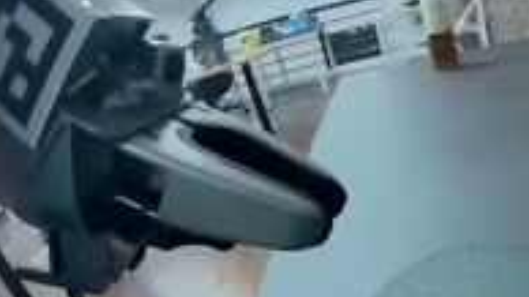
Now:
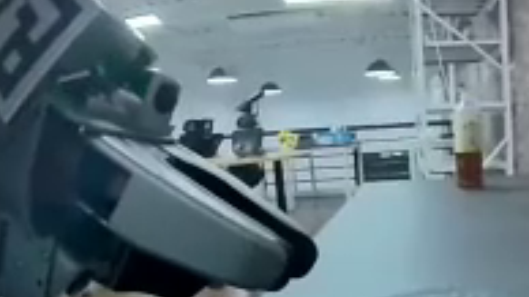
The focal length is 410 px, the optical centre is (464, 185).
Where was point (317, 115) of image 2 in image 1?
[273, 4]
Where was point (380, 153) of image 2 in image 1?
[346, 31]
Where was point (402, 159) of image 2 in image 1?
[369, 33]
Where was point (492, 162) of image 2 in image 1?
[463, 27]
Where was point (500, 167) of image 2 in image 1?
[473, 31]
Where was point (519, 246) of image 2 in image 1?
[503, 133]
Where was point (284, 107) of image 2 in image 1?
[238, 3]
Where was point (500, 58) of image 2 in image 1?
out of view
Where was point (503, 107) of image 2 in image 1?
out of view
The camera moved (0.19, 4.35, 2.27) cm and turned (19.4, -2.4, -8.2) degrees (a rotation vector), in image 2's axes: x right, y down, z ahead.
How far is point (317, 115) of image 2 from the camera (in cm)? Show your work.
In image 1: (273, 4)
Lens distortion: too large to triangulate
Depth: about 458.4 cm
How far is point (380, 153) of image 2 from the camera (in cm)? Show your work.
In image 1: (346, 31)
Lens distortion: too large to triangulate
Depth: about 461.8 cm
